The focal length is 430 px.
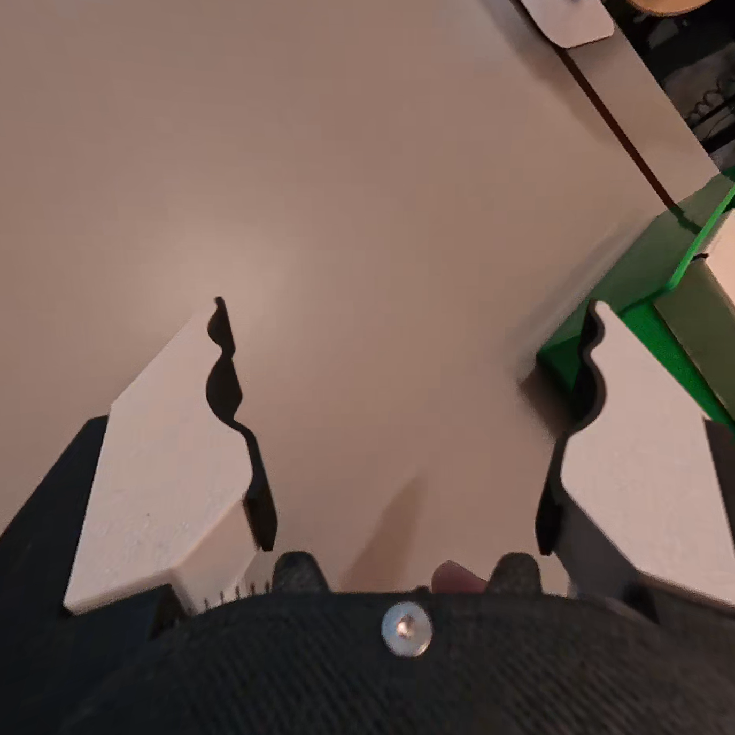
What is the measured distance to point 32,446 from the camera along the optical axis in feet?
0.559

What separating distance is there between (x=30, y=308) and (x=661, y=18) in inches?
95.26

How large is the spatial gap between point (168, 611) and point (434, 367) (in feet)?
0.651

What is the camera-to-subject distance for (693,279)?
31.2 centimetres

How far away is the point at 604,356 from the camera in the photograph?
0.095 m

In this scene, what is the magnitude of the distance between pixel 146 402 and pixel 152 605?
0.137ft

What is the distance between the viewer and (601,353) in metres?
0.096

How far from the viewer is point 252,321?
0.212 metres

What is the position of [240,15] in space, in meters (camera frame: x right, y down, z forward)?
(-0.076, -0.213, 0.249)

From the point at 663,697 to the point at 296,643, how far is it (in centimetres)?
3.9

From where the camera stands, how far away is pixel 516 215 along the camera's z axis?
30.8cm

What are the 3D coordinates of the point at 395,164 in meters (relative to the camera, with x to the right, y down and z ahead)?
(0.020, -0.135, 0.272)

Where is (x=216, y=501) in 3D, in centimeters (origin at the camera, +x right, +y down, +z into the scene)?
(-2.3, 2.0, 7.2)

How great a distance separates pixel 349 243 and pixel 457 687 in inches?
8.78

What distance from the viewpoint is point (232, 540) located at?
73mm

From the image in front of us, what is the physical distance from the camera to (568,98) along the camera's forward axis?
381 millimetres

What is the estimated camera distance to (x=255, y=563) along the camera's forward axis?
0.620ft
